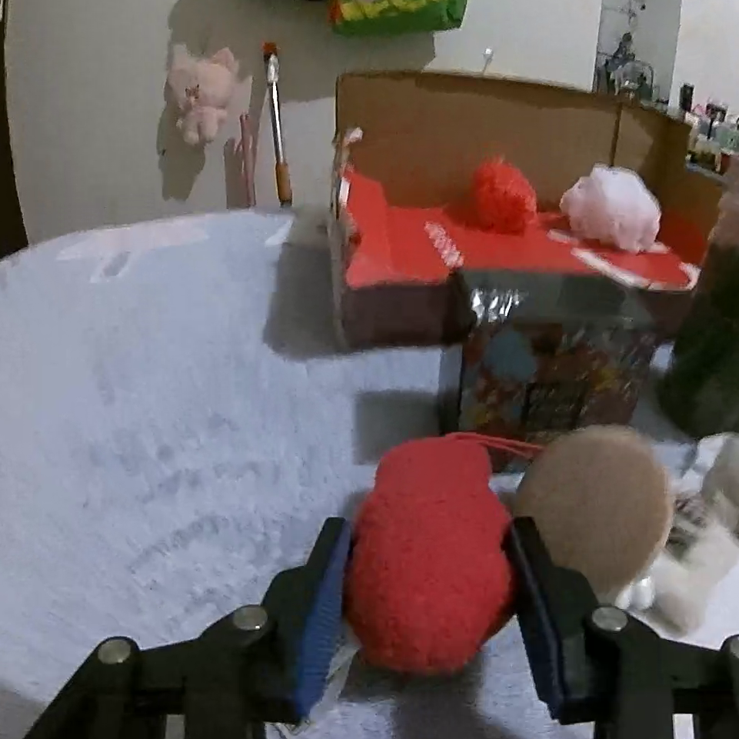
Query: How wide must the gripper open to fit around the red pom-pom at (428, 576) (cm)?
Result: 3.5 cm
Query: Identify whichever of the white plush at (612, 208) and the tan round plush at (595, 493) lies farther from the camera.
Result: the white plush
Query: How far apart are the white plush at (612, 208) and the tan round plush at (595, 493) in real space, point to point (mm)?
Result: 328 mm
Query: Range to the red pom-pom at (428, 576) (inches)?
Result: 3.7 in
